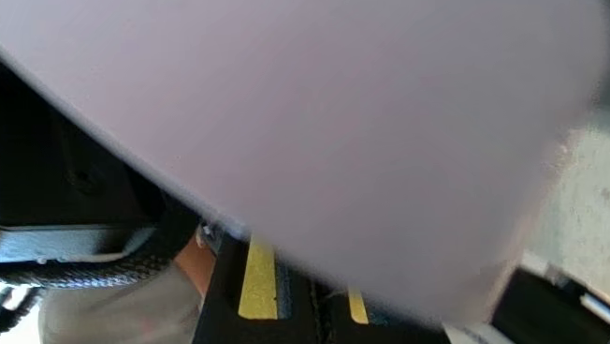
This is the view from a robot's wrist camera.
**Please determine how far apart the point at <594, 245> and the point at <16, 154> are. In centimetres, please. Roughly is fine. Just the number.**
31

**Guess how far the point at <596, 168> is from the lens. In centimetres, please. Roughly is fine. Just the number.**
33

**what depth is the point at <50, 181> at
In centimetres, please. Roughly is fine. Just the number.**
16

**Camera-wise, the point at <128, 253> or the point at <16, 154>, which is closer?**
point at <16, 154>

